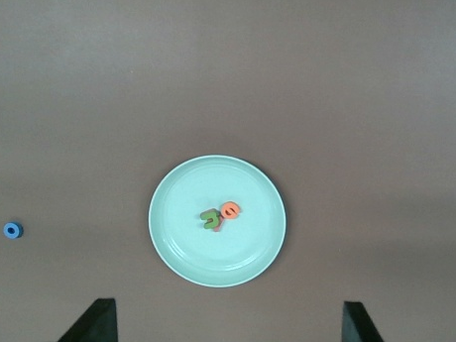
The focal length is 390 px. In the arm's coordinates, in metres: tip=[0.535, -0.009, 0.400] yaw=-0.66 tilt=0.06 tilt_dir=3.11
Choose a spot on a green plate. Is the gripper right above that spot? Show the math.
Green plate: pixel (182, 243)
Spot straight below the gripper: (261, 171)
Gap right in the picture ≈ -0.122 m
Gap up in the picture ≈ -0.112 m
Picture right, in the arm's axes = (cos(yaw), sin(yaw)) = (cos(-0.66), sin(-0.66)) = (0.790, -0.613)
Picture up, in the arm's axes = (-sin(yaw), cos(yaw)) = (0.613, 0.790)
Move = gap right * picture right + gap up * picture up = -0.122 * (0.790, -0.613) + (-0.112) * (0.613, 0.790) = (-0.165, -0.014) m
New position = tip + move = (0.535, -0.009) + (-0.165, -0.014) = (0.370, -0.023) m
Distance to move = sqrt((-0.165)^2 + (-0.014)^2) = 0.166 m
Lined up (within 0.02 m)? 0.166 >= 0.02, so no
